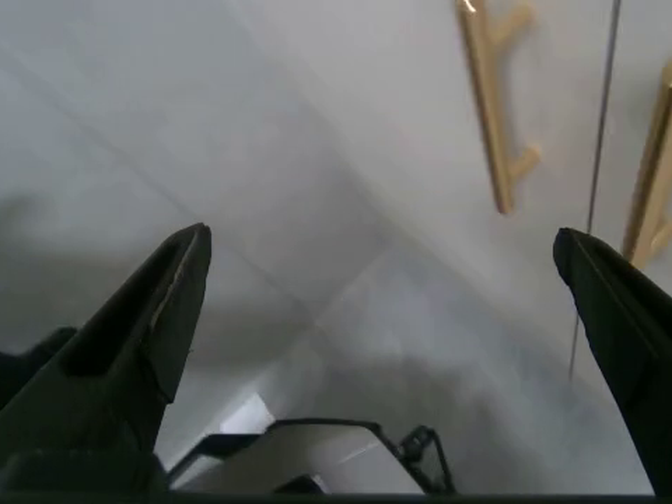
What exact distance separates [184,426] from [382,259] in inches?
20.26

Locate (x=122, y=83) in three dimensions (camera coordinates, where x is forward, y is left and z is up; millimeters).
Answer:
(497, 229, 182)

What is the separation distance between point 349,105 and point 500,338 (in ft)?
1.68

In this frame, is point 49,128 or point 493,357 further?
point 493,357

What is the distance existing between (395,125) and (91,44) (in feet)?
1.04

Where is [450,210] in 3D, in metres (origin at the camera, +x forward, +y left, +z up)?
(0.471, -0.119, 0.043)

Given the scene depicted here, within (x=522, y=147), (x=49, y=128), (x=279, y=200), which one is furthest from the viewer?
(x=279, y=200)

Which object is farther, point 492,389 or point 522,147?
point 492,389

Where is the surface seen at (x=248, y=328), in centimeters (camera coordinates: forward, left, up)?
(83.7, 15.8, -13.8)

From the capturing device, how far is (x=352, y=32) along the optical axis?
1.086 ft

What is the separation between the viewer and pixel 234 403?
37.20 inches

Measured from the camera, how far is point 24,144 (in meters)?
0.49

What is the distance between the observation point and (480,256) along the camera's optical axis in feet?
1.67

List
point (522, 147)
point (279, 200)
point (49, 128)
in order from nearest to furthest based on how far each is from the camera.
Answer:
point (522, 147), point (49, 128), point (279, 200)

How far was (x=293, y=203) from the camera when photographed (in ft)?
2.38

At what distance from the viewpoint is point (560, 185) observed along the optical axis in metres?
0.27

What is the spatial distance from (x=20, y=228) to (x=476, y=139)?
51.4 centimetres

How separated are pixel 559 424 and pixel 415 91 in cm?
59.4

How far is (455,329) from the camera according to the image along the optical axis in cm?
81.9

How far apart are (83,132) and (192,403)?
0.56 metres

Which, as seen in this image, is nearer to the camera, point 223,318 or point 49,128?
point 49,128

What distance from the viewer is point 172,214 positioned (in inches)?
24.61

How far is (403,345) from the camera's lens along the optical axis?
0.85 meters
